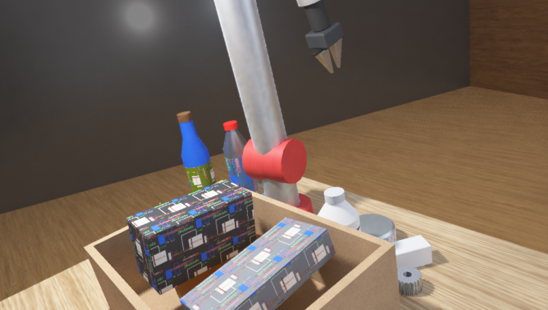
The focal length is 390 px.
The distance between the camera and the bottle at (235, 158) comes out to 87.2 cm.
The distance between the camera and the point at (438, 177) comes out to 275.4 cm.
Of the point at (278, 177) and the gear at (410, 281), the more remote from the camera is the point at (278, 177).
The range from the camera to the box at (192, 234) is 53.6 cm.
